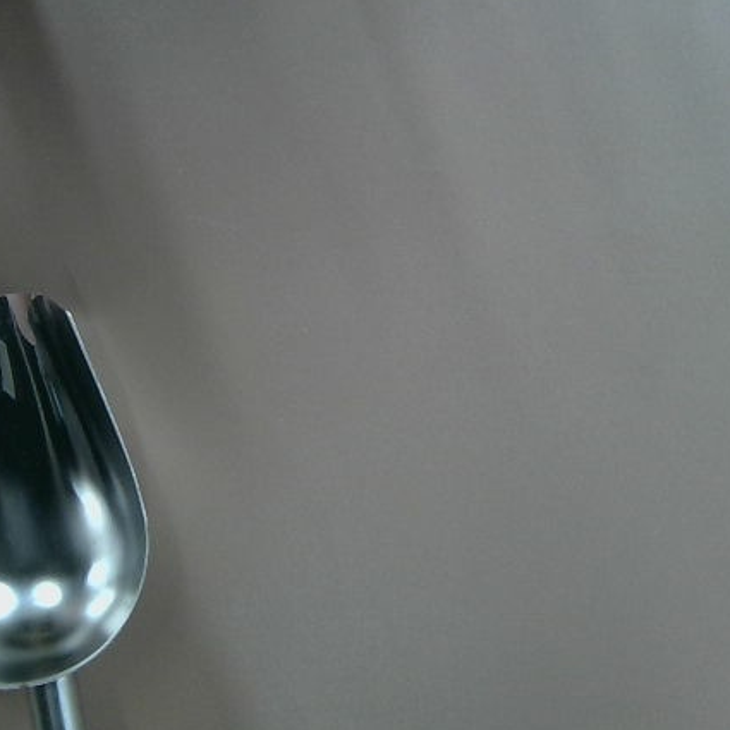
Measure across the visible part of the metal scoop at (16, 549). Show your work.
Real size ≈ 14.8 cm
Opposite edges: (16, 296), (16, 686)
Size in the image = 686 - 296 = 390 px
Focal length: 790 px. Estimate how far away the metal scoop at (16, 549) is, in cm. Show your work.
Depth = focal length · real size / size in the image = 790 · 14.8 / 390 = 30.0 cm
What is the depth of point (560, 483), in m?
0.351
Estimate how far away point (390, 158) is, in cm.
34.2
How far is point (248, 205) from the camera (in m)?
0.338
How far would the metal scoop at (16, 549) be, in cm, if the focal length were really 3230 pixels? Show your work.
Depth = focal length · real size / size in the image = 3230 · 14.8 / 390 = 122.6 cm
